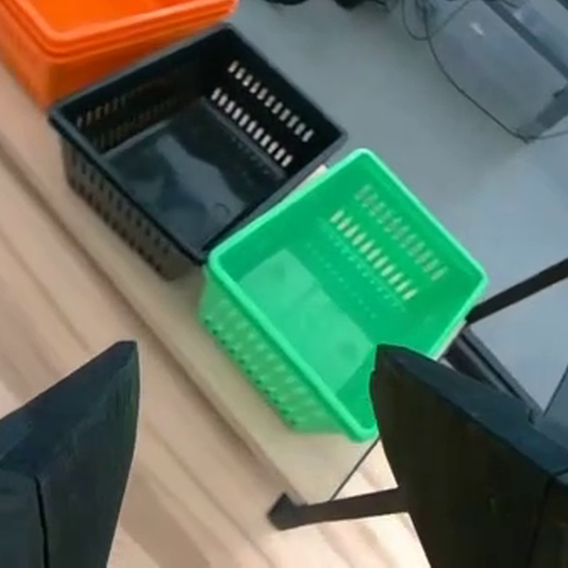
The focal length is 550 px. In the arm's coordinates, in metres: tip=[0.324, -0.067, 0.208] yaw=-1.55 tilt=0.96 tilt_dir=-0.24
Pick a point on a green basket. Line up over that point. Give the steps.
Green basket: at (344, 278)
Going straight down, the gripper lands at: (88, 515)
Offset right in the image ≈ 0.147 m
Offset up in the image ≈ 0.149 m
Image right, in the arm's axes = (cos(yaw), sin(yaw)) = (cos(-1.55), sin(-1.55)) = (0.021, -1.000)
Image up, in the arm's axes = (-sin(yaw), cos(yaw)) = (1.000, 0.021)
Move = offset right × image right + offset up × image up = 0.147 × (0.021, -1.000) + 0.149 × (1.000, 0.021) = (0.152, -0.144) m
Target = tip + move = (0.324, -0.067) + (0.152, -0.144) = (0.476, -0.211) m
Length of the move = √(0.152² + (-0.144)²) = 0.209 m
Lined up before moving (within 0.02 m)? 0.209 ≥ 0.02, so no
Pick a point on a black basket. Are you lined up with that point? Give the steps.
Black basket: at (193, 134)
Going straight down, the gripper lands at: (88, 515)
Offset right in the image ≈ 0.036 m
Offset up in the image ≈ 0.238 m
Image right, in the arm's axes = (cos(yaw), sin(yaw)) = (cos(-1.55), sin(-1.55)) = (0.021, -1.000)
Image up, in the arm's axes = (-sin(yaw), cos(yaw)) = (1.000, 0.021)
Move = offset right × image right + offset up × image up = 0.036 × (0.021, -1.000) + 0.238 × (1.000, 0.021) = (0.239, -0.031) m
Target = tip + move = (0.324, -0.067) + (0.239, -0.031) = (0.563, -0.098) m
Length of the move = √(0.239² + (-0.031)²) = 0.241 m
Lined up (within 0.02 m)? 0.241 ≥ 0.02, so no
